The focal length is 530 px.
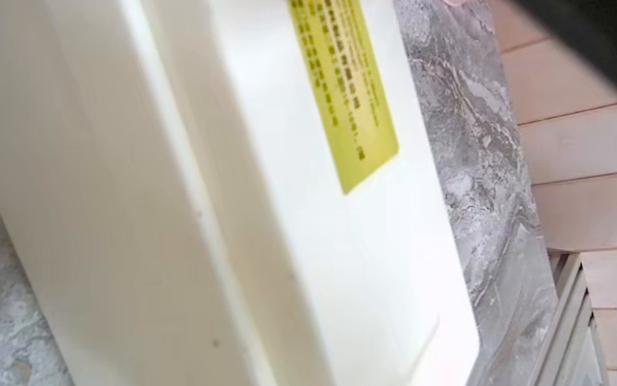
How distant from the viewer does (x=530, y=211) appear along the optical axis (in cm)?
44.9

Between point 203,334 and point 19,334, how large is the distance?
0.07m

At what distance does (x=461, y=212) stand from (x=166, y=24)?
29.1 centimetres

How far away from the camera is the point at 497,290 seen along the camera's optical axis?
0.38 metres

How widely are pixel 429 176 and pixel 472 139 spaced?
254 millimetres

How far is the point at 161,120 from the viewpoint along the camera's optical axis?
0.298ft

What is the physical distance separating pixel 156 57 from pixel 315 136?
30 mm

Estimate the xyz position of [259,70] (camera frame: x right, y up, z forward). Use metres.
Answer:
(-0.008, 0.019, 0.090)

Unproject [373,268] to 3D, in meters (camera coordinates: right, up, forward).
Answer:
(0.014, -0.015, 0.109)

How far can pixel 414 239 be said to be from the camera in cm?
12.4

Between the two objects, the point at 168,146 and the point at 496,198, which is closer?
the point at 168,146

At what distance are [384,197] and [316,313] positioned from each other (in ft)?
0.11

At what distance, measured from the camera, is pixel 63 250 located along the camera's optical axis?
0.13 meters

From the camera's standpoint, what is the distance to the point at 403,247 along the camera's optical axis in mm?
120

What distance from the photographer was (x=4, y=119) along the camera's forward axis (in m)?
0.12

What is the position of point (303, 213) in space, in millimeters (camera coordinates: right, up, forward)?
(-1, -4, 94)

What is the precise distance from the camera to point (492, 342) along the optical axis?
1.210 feet

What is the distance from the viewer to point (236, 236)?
9.4 cm

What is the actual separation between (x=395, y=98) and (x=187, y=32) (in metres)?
0.06

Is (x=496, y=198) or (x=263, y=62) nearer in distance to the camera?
(x=263, y=62)
